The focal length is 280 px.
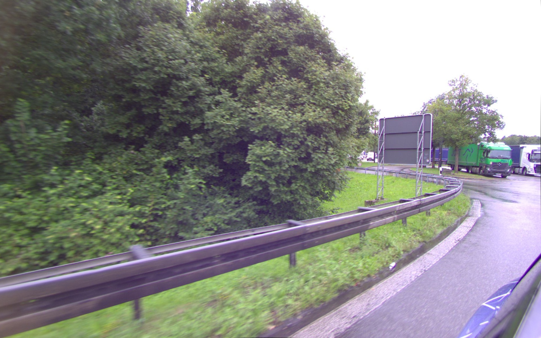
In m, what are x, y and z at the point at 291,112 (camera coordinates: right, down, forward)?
(0.62, -1.30, 7.13)

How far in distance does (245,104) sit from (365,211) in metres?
6.59

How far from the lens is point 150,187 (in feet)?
20.9

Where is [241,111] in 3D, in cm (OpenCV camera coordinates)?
(-68, -136, 728)

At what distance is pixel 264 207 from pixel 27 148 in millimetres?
5680

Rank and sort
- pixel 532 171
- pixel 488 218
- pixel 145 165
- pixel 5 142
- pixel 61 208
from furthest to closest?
1. pixel 532 171
2. pixel 488 218
3. pixel 145 165
4. pixel 5 142
5. pixel 61 208

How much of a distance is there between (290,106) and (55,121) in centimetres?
704

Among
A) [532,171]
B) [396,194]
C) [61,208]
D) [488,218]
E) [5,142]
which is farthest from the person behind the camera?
[532,171]

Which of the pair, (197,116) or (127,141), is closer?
(197,116)

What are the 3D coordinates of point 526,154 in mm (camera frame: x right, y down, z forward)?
(35042, -1448, 37768)

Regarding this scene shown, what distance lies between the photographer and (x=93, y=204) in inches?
219

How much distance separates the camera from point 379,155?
1379 cm

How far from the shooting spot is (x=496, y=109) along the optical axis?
3013 cm

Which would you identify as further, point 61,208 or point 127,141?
point 127,141

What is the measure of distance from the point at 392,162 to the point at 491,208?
492 centimetres

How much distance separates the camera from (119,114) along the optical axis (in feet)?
25.4

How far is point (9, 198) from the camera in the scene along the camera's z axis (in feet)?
16.6

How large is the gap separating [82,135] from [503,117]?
36.1 m

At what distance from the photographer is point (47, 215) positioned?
16.6 ft

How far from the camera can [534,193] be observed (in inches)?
594

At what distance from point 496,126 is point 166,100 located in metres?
37.6

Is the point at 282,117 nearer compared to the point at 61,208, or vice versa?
the point at 61,208

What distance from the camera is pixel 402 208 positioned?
210 inches
